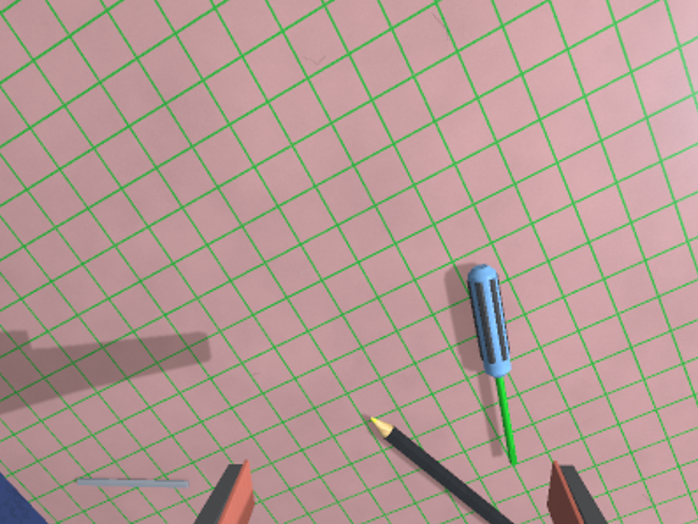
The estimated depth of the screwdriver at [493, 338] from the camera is 228 millimetres.
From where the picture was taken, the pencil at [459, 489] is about 258 millimetres away.
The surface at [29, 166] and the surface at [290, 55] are 129 millimetres apart.
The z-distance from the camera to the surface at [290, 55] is 220 millimetres.
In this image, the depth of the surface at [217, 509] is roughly 109 millimetres.
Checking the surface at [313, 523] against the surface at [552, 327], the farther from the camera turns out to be the surface at [313, 523].
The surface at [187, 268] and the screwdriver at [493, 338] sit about 147 millimetres from each other.
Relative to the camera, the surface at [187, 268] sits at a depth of 252 millimetres.
